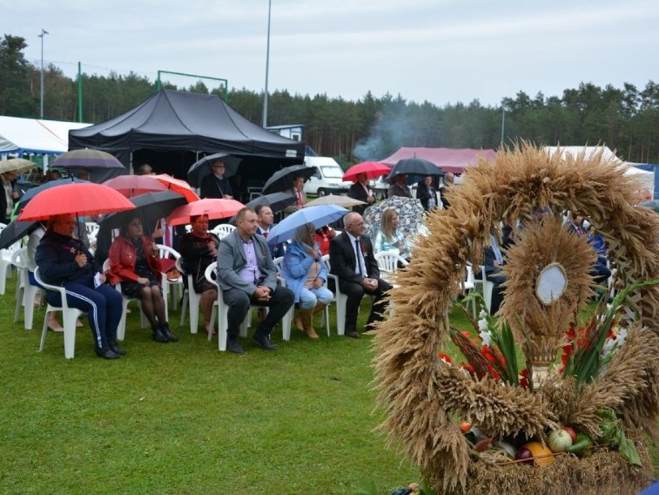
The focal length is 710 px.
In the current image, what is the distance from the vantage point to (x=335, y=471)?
438cm

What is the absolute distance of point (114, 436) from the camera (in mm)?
4918

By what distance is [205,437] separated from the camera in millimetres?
4925

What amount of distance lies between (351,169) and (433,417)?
12167mm

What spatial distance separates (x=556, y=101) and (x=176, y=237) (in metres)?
62.1

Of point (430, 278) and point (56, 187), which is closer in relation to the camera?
point (430, 278)

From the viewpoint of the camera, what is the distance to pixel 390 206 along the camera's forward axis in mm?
11067

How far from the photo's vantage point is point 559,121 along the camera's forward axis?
187 ft

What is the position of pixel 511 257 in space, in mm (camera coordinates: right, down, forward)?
(948, 52, 3699)

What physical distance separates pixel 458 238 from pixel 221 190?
9.64 metres

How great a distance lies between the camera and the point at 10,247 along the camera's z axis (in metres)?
10.2

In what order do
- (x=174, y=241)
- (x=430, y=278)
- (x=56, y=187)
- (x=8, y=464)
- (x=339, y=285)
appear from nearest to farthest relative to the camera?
(x=430, y=278) < (x=8, y=464) < (x=56, y=187) < (x=339, y=285) < (x=174, y=241)

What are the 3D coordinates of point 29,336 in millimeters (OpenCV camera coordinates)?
(-3151, 936, 7518)

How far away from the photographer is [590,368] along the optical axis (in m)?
3.65

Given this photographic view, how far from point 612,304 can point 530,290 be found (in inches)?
16.8

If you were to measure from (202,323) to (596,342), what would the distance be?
557 centimetres

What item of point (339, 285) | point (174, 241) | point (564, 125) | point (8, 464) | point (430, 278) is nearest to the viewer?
point (430, 278)

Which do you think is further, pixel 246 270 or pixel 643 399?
pixel 246 270

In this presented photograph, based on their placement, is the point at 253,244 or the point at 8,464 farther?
the point at 253,244

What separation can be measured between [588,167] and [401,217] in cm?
739

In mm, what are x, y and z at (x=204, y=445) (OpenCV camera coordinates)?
(-835, 1320, 4761)

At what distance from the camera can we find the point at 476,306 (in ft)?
13.2

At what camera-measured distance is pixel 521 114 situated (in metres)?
62.0
